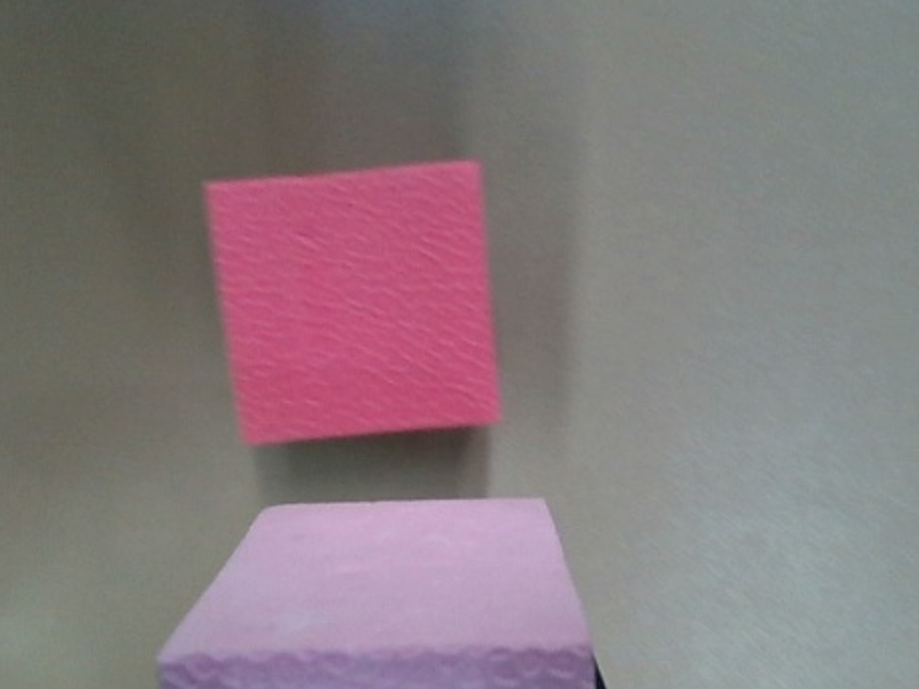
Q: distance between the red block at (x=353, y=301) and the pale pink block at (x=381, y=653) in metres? 0.09
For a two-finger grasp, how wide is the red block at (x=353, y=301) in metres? 0.06
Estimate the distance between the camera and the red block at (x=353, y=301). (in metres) 0.18
